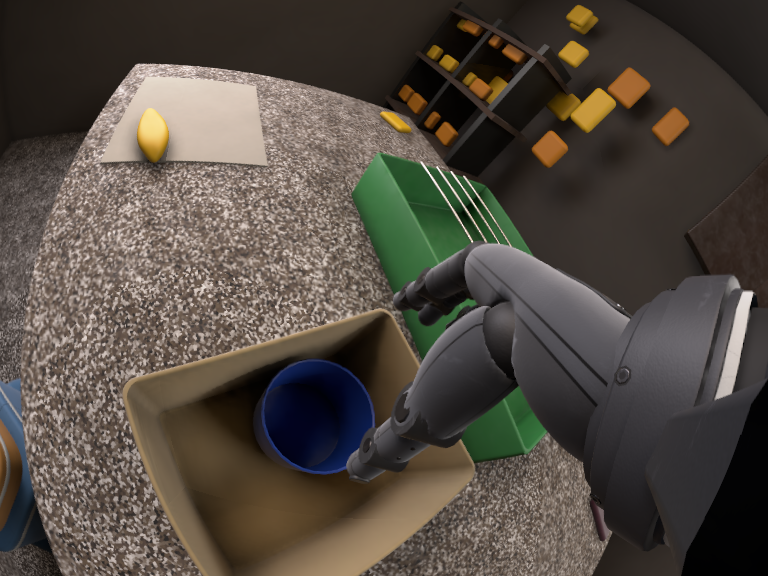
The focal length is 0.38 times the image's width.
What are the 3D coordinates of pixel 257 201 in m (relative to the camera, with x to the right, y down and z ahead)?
(-0.240, -0.164, 0.507)

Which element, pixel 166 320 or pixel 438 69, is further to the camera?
pixel 438 69

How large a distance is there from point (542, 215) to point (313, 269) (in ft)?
4.896

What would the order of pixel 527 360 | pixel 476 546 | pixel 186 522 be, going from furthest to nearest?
1. pixel 476 546
2. pixel 186 522
3. pixel 527 360

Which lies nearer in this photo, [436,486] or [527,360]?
[527,360]

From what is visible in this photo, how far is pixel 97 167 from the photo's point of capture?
1.099 ft

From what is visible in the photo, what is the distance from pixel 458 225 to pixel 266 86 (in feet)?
2.591

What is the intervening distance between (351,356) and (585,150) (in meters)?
1.645

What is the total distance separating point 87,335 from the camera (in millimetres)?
239

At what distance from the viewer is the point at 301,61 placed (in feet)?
4.514

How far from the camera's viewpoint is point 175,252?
0.370 m

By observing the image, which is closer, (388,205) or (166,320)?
(166,320)

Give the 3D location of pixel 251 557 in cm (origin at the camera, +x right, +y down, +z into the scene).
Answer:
(-15.3, 31.2, 21.3)

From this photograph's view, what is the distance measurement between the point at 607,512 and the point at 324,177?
2.330 ft

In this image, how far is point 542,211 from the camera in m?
1.494

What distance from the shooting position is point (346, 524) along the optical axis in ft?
0.882

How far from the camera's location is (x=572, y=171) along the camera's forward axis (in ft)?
4.296

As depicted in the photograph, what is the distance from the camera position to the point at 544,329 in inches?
2.53

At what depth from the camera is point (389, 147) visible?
92.2 cm

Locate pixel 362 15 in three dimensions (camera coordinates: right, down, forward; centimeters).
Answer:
(-12.7, -161.1, 120.9)

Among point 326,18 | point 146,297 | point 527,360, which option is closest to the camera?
point 527,360

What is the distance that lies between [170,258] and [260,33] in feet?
5.274

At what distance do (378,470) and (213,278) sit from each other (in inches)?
14.95
